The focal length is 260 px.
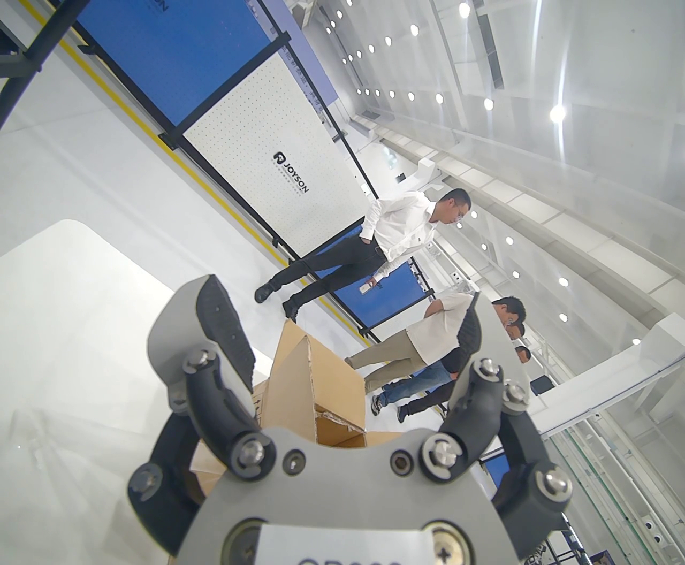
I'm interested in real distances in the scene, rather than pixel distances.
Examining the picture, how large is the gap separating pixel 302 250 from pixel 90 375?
252.7cm

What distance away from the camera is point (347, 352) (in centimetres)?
280.5

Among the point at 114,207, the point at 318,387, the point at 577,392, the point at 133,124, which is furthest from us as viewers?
the point at 577,392

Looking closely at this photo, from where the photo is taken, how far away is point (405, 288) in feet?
10.580

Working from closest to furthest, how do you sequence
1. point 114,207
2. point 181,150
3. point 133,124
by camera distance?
point 114,207 < point 133,124 < point 181,150

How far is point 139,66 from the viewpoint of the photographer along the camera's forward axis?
1.744 metres

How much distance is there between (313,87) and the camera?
1.946 m

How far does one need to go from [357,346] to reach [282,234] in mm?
1616

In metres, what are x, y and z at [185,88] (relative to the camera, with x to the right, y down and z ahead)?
(-1.262, -1.503, 1.872)

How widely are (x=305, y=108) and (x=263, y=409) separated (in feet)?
7.574

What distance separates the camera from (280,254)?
2727 mm

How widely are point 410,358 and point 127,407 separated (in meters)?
2.086

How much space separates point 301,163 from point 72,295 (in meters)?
2.199

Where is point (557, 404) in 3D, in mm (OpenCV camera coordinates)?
(3899, 2285, 4539)

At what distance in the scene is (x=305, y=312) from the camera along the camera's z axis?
98.07 inches

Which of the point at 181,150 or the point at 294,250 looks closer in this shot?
the point at 181,150

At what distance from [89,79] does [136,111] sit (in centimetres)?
33.2

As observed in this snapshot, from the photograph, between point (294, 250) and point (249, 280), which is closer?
point (249, 280)

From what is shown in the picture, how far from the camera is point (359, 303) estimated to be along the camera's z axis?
3286 millimetres

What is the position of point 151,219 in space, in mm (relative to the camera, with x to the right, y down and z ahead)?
(-1135, -367, 1423)

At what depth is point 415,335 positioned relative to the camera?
2119 mm

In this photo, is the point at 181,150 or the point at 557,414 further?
the point at 557,414

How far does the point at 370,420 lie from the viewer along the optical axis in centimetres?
239.5
